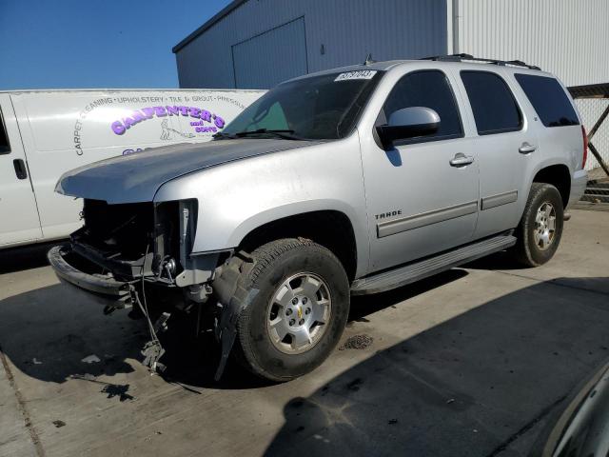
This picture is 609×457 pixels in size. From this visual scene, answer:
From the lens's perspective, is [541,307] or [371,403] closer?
[371,403]

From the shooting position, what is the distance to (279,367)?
112 inches

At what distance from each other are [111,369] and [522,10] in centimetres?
1103

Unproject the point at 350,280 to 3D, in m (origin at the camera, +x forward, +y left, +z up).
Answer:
(3.35, -0.32, -0.36)

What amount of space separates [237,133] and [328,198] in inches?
48.7

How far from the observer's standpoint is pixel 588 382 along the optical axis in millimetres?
1553

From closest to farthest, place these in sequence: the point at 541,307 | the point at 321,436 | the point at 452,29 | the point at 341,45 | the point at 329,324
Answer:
1. the point at 321,436
2. the point at 329,324
3. the point at 541,307
4. the point at 452,29
5. the point at 341,45

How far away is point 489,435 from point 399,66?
2508 millimetres

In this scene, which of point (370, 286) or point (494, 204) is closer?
point (370, 286)

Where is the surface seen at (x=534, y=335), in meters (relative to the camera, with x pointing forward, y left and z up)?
(3.38, -1.60, -0.75)

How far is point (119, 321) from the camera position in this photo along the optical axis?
13.9 feet

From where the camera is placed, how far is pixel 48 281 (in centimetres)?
567

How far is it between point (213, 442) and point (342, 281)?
1.18m

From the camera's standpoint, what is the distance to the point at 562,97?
5.03 m

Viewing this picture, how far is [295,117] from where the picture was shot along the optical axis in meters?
3.59

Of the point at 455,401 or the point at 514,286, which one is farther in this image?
the point at 514,286

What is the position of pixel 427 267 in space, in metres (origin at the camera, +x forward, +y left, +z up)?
(3.63, -0.92, -0.29)

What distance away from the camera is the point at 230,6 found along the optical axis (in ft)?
59.1

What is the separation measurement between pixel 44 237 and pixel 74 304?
1.81 m

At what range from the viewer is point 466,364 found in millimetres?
3047

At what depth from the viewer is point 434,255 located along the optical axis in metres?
3.83

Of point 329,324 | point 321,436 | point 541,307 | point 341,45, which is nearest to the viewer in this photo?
point 321,436

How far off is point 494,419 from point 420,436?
0.41 metres
